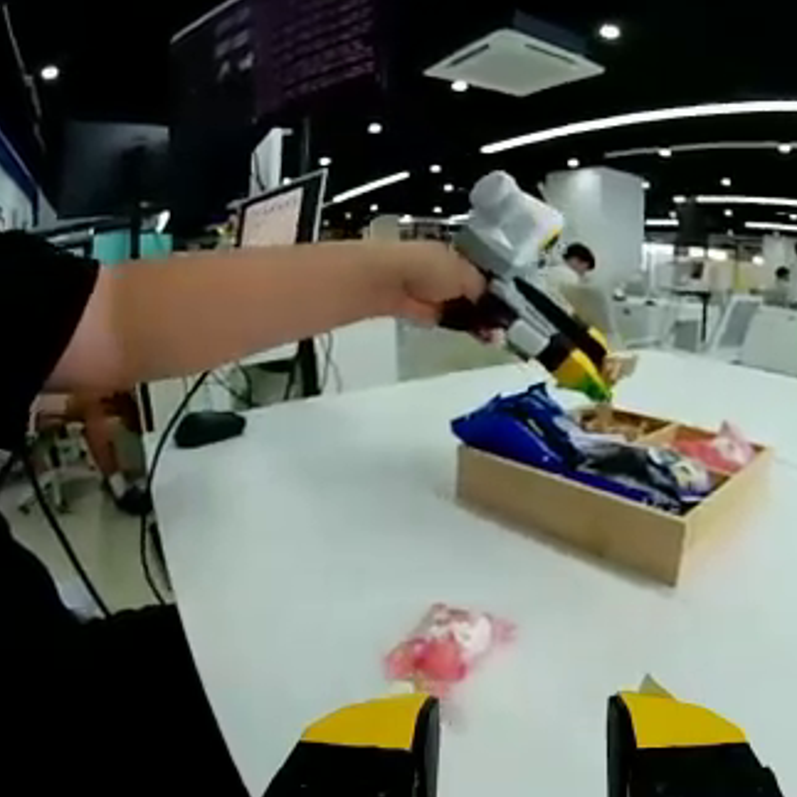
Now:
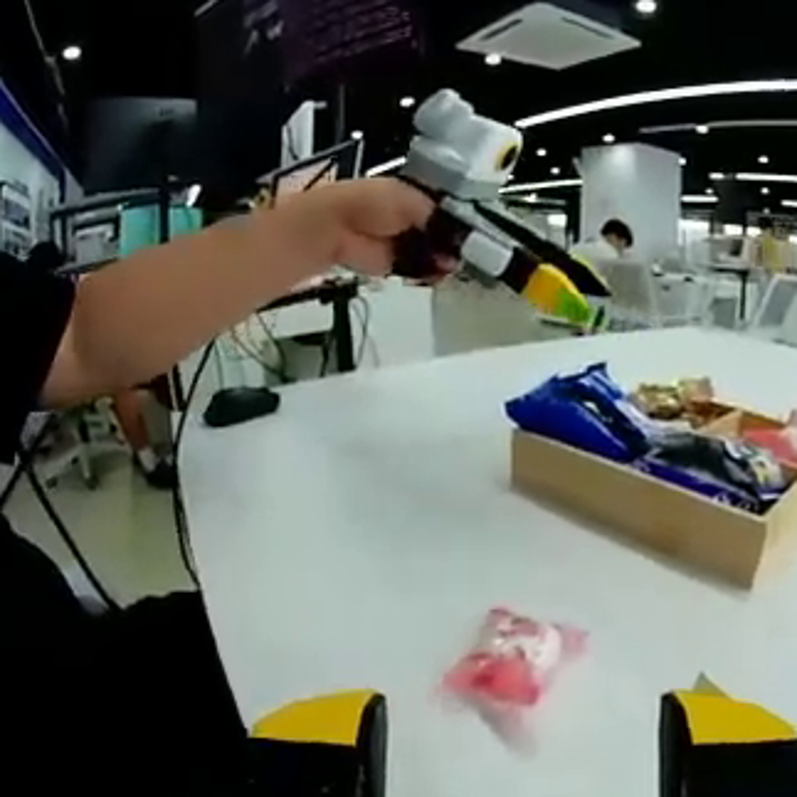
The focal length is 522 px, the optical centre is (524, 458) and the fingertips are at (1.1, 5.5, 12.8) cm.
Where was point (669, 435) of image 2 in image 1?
[598, 446]
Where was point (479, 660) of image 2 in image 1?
[415, 644]
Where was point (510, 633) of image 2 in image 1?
[444, 621]
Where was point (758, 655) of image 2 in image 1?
[685, 648]
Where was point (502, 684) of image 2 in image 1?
[434, 664]
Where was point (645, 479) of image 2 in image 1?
[575, 487]
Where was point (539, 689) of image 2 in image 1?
[467, 667]
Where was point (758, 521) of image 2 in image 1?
[679, 522]
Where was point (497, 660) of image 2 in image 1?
[430, 643]
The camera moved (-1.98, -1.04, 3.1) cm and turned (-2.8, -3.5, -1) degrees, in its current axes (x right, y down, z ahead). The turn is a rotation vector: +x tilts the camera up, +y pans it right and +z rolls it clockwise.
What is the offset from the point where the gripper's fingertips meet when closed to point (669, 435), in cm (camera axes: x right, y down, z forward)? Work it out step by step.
Match in image 1: (598, 446)
Lens distortion: too large to triangulate
Depth ≈ 32.6 cm
Right of the camera ≈ 9.4 cm
Down from the camera ≈ -1.5 cm
From the fingertips = (right, down, depth) − fingertips = (9.4, -1.5, 32.6) − (1.1, 5.5, 12.8) = (8.3, -7.0, 19.8) cm
Between the fingers? no
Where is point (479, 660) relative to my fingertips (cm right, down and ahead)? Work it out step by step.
Match in image 1: (415, 644)
Lens distortion: small
With the camera's turn undone = (415, 644) rotated by (2.8, 3.5, 1) degrees = (446, 612)
Parallax in y = 612 − 660 = -48 px
Pixels from centre = 612 − 458 = 154 px
Depth = (focal length × move down − pixels from centre × move ahead) ÷ parallax = (522 × (-1.04) − 154 × 3.1) ÷ (-48) = (-542.88 − 477.4) ÷ (-48) = -1020.28 ÷ (-48) = 21.3 cm
Right of the camera ≈ -1.9 cm
Down from the camera ≈ 8.7 cm
From the fingertips = (right, down, depth) − fingertips = (-1.9, 8.7, 21.3) − (1.1, 5.5, 12.8) = (-3.0, 3.2, 8.5) cm
Between the fingers? no
